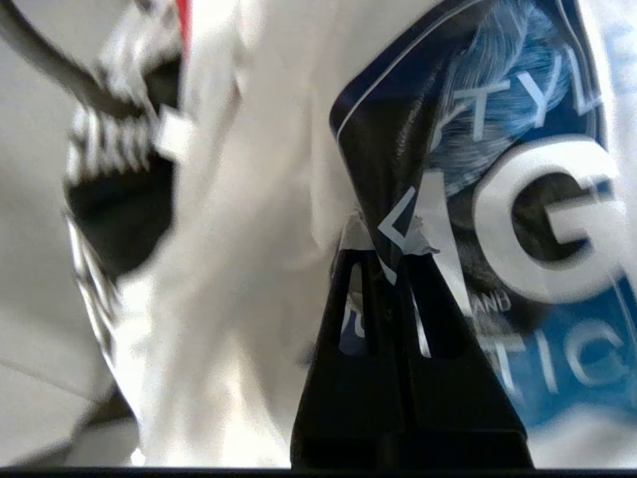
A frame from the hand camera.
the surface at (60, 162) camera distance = 24.6 inches
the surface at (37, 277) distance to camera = 28.0 inches
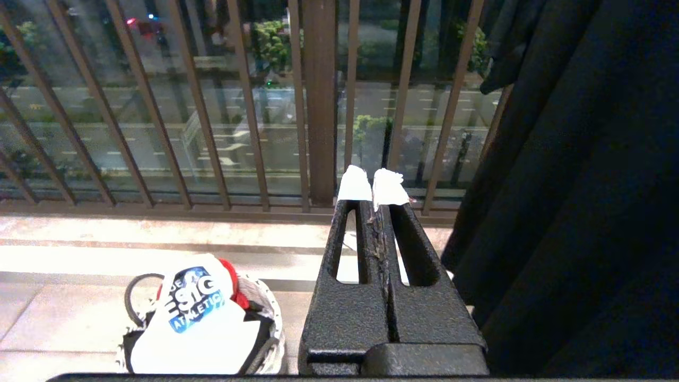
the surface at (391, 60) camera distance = 31.9 inches
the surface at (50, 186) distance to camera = 44.7 inches
